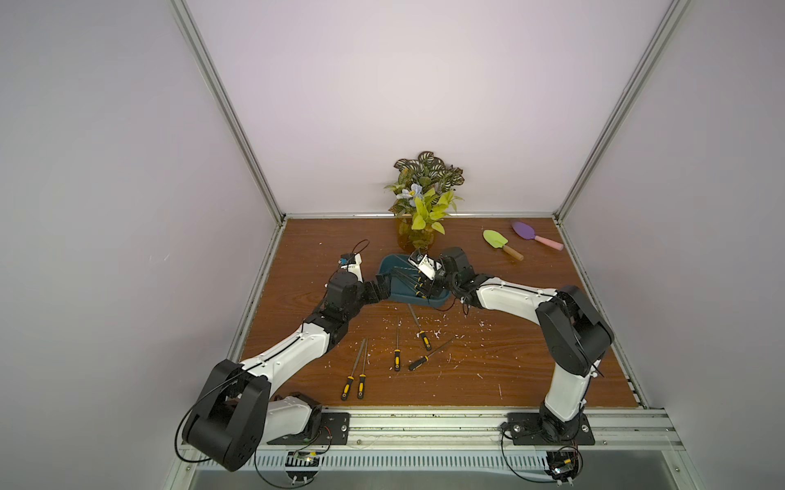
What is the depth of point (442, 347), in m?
0.889
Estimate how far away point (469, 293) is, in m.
0.704
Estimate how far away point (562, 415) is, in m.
0.625
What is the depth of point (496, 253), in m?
1.121
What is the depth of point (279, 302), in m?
0.998
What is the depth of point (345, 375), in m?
0.838
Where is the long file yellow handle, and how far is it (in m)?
(346, 392), 0.800 m
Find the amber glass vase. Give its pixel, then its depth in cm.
(417, 240), 111.4 cm
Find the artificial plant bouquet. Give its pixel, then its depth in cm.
(425, 185), 105.8 cm
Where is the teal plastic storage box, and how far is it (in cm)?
(402, 277), 104.2 cm
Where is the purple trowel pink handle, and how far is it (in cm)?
(521, 228), 118.9 cm
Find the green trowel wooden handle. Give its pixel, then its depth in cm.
(494, 238), 116.6 cm
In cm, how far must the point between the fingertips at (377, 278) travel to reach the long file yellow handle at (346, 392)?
31.7
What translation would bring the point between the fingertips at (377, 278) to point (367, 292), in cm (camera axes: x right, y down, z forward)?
-1.7, 2.5, -9.8
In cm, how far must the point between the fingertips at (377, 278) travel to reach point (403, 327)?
18.7
